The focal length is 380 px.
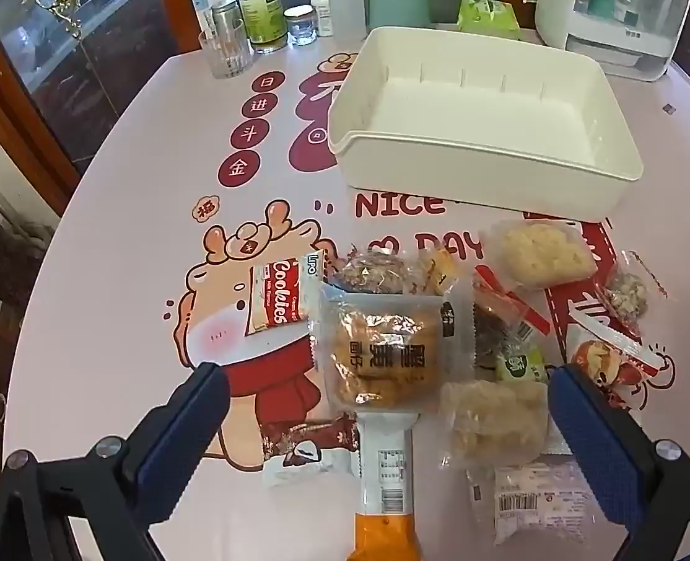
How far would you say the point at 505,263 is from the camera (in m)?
0.304

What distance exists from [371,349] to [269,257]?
16.0cm

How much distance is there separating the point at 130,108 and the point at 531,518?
0.804 m

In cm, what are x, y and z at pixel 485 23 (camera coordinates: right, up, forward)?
(21.1, 40.2, 46.9)

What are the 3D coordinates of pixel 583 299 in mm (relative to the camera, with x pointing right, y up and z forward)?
(219, -20, 303)

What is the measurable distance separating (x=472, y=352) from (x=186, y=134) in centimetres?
48.0

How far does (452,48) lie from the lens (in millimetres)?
424

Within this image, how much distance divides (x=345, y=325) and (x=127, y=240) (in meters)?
0.315

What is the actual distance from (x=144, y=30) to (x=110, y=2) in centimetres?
26.3

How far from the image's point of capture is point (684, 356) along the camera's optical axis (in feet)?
0.837

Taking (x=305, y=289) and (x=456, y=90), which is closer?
(x=305, y=289)

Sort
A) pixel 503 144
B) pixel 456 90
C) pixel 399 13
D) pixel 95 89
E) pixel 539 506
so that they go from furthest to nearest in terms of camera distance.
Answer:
pixel 95 89 → pixel 399 13 → pixel 456 90 → pixel 503 144 → pixel 539 506

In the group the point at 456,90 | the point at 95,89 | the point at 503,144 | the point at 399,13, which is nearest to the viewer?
the point at 503,144

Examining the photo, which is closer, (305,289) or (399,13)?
(305,289)

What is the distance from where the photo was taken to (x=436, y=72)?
0.463 meters

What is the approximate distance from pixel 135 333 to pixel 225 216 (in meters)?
0.161

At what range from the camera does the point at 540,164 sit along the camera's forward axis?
11.34 inches

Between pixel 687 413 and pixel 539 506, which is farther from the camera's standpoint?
pixel 687 413

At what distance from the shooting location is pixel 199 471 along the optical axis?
0.276 m

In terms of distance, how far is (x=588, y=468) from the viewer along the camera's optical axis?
0.073 metres

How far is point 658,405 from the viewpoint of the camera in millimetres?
242

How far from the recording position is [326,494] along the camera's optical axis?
0.259 metres

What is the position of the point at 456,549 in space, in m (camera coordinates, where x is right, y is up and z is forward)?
(0.076, -0.202, 0.224)
